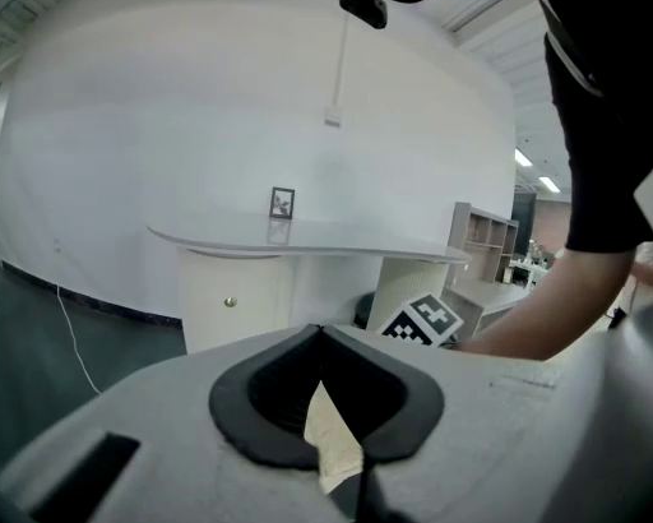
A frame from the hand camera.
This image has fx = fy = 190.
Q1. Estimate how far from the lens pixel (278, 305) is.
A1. 0.588 m

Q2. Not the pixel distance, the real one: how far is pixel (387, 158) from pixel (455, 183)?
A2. 0.641 m

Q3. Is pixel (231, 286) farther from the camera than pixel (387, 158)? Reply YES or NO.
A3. NO

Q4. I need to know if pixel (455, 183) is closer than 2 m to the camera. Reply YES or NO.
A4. YES

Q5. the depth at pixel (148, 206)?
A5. 0.744 m

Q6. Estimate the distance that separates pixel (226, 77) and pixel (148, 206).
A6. 0.792 m

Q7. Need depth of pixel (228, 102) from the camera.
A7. 0.697 m

